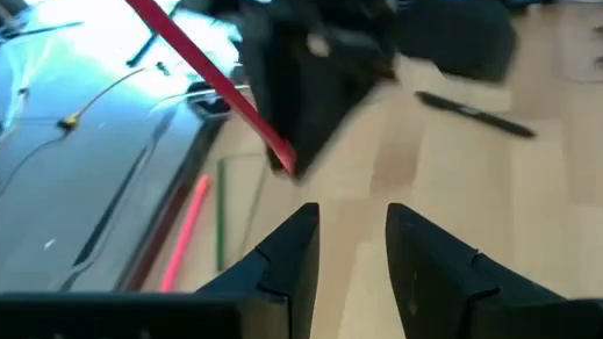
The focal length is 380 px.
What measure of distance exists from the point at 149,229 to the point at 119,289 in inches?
2.96

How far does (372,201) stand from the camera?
0.399m

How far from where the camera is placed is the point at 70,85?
9.878ft

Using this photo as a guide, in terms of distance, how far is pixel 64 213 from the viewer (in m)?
2.093

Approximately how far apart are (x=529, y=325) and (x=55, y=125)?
10.548ft

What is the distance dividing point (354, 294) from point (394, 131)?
0.642 feet

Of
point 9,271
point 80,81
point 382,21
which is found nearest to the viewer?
point 382,21

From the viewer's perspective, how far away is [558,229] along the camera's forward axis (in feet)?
1.034

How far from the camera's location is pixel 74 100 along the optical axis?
2834 mm

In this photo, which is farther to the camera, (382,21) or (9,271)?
(9,271)

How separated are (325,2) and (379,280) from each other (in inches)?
10.18

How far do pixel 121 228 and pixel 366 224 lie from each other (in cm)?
32.0

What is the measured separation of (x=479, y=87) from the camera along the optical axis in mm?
435

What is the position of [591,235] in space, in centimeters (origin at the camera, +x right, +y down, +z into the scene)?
(24.4, 5.5, 30.2)

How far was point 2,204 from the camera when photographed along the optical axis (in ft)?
7.716

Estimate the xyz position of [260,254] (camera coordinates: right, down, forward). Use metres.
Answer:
(-0.008, 0.017, 0.074)

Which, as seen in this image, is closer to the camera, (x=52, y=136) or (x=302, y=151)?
(x=302, y=151)

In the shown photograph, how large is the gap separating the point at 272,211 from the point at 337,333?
0.156 meters

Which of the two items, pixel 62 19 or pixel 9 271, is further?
pixel 62 19

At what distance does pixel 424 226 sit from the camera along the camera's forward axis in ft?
0.286

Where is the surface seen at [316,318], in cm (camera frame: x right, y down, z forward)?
(1.4, 13.7, 34.8)

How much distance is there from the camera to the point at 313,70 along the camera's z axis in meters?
0.192

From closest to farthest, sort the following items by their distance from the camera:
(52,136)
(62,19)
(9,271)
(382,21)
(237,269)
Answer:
(237,269) < (382,21) < (9,271) < (52,136) < (62,19)
